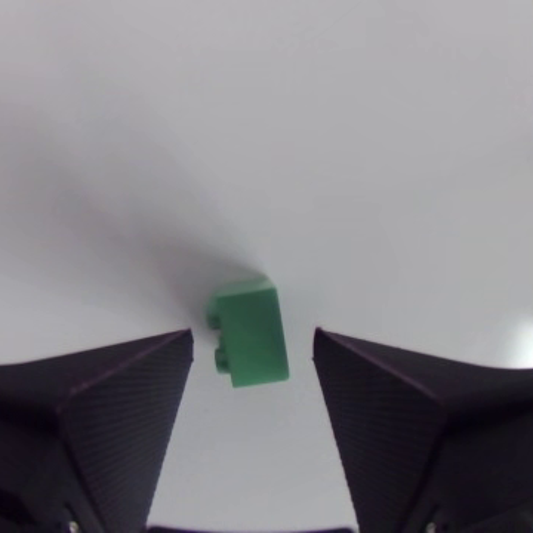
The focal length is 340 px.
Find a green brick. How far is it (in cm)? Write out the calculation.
Pixel: (249, 339)
Opposite edges: (217, 337), (282, 328)
Size in pixels = √((282 - 217)² + (337 - 328)²) = 66 px
Physical size ≈ 2.1 cm
Distance from the camera = focal length × physical size / size in pixels = 340 × 2.1 / 66 = 10.8 cm
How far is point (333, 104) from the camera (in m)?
0.134
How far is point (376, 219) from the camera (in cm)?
13.6
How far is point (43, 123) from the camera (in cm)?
13.0
